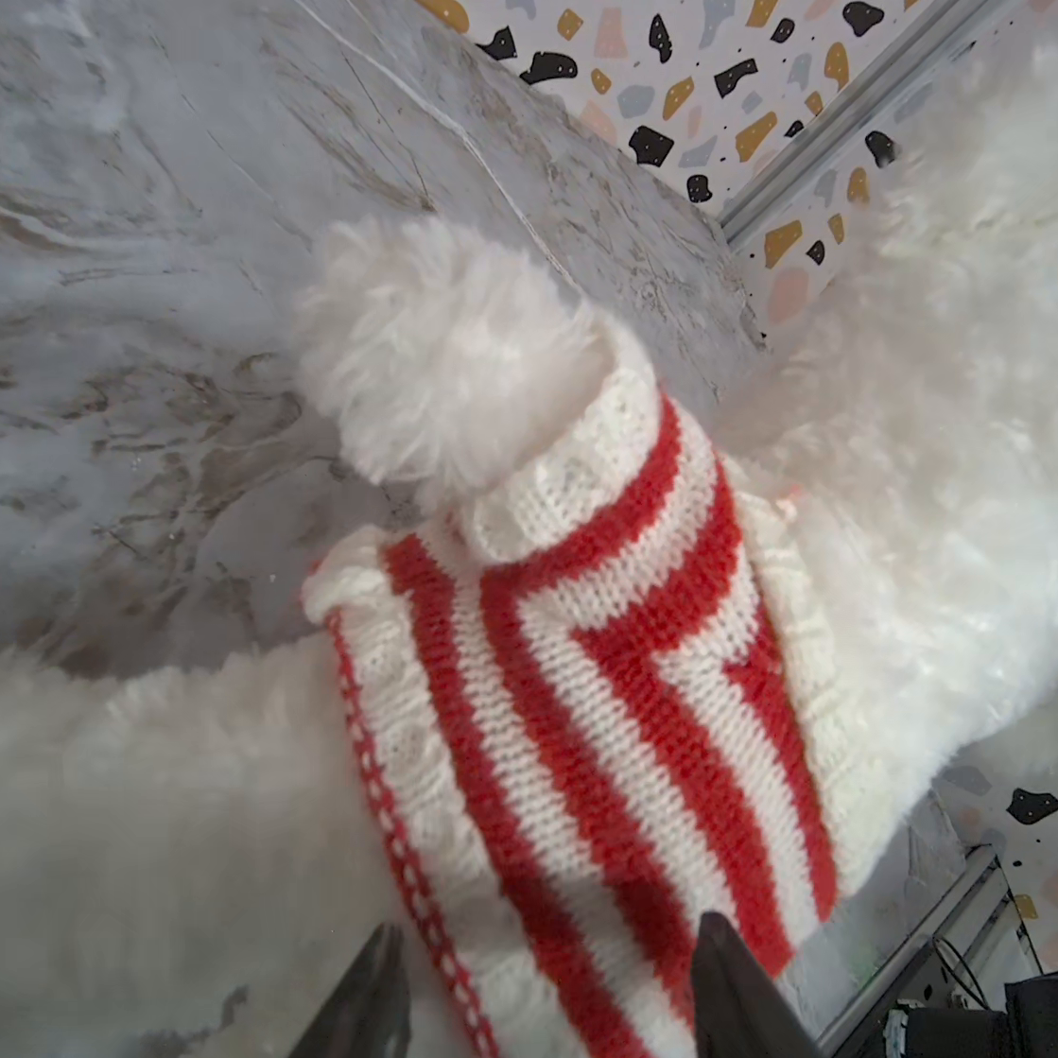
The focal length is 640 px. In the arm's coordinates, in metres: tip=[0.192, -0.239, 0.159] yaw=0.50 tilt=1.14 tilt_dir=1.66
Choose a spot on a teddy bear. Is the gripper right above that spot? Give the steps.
Teddy bear: pixel (628, 699)
Spot straight below the gripper: (545, 966)
Offset right in the image ≈ -0.003 m
Offset up in the image ≈ 0.031 m
Image right, in the arm's axes = (cos(yaw), sin(yaw)) = (cos(0.50), sin(0.50)) = (0.878, 0.479)
Image up, in the arm's axes = (-sin(yaw), cos(yaw)) = (-0.479, 0.878)
Move = offset right × image right + offset up × image up = -0.003 × (0.878, 0.479) + 0.031 × (-0.479, 0.878) = (-0.017, 0.026) m
New position = tip + move = (0.192, -0.239) + (-0.017, 0.026) = (0.175, -0.213) m
Length of the move = √((-0.017)² + 0.026²) = 0.031 m
Lined up (within 0.02 m)? 0.031 ≥ 0.02, so no
